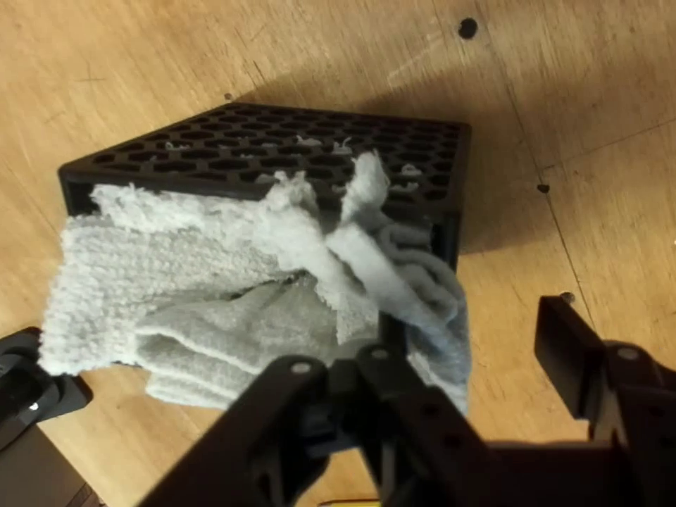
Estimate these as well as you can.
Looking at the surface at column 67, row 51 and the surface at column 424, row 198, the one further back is the surface at column 67, row 51.
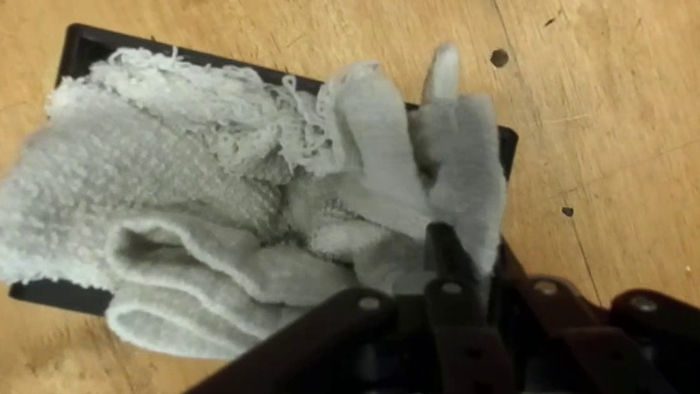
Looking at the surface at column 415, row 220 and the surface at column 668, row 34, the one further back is the surface at column 668, row 34.
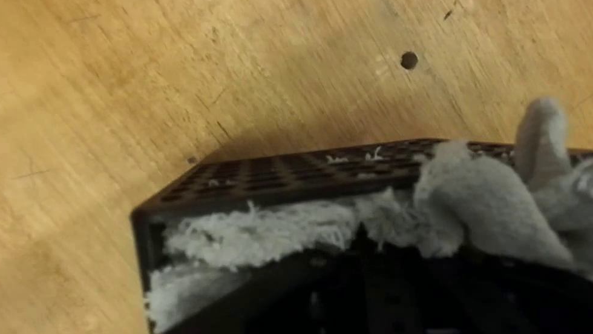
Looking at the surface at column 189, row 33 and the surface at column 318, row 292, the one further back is the surface at column 189, row 33.
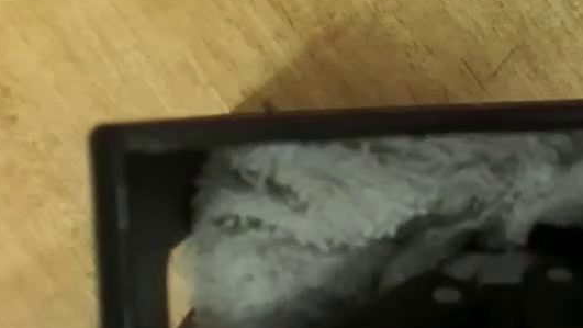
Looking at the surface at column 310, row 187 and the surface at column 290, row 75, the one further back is the surface at column 290, row 75.
